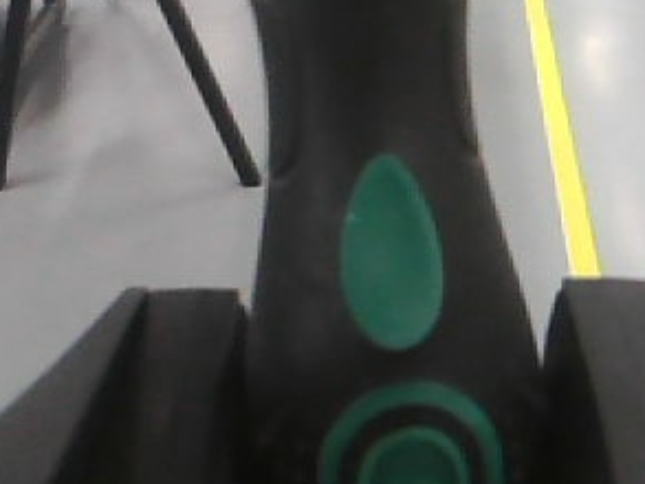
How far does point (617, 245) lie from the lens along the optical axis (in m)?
1.965

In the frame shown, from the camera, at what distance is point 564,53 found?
8.524 ft

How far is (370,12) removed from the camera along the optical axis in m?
0.093

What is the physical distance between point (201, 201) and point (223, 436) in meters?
2.063

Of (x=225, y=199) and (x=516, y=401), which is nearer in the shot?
(x=516, y=401)

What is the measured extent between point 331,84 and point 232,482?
35mm

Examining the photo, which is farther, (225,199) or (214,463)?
(225,199)

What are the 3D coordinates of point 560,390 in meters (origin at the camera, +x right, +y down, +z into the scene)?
(0.021, 0.013, 0.098)

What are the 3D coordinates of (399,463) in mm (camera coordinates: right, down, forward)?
(7, 18, 94)

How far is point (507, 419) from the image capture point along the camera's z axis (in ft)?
0.314

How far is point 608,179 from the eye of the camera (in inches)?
84.34

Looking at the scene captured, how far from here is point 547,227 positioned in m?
2.019

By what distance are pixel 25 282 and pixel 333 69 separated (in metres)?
1.949

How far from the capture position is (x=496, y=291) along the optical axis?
0.097m

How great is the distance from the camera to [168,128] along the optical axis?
2.387 metres

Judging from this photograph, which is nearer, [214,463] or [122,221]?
[214,463]

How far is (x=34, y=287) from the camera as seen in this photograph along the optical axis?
1.966 m

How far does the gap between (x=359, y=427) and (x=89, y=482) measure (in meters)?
0.022

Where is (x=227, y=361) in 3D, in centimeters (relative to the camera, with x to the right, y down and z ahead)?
(-0.8, 1.0, 9.8)

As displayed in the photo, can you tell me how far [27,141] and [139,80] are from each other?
325 millimetres
